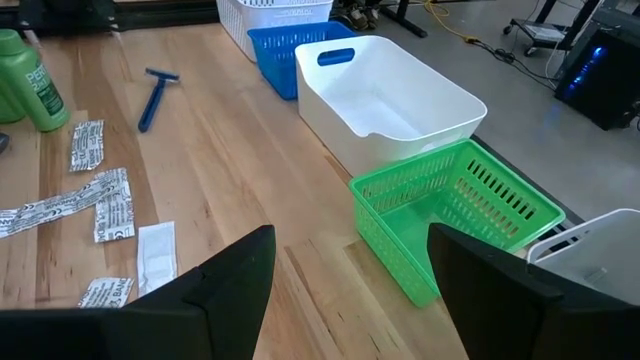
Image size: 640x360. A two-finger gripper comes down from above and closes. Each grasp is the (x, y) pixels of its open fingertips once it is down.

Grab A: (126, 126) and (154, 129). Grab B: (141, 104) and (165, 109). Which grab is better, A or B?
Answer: B

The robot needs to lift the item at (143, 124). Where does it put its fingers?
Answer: [[142, 102], [168, 104]]

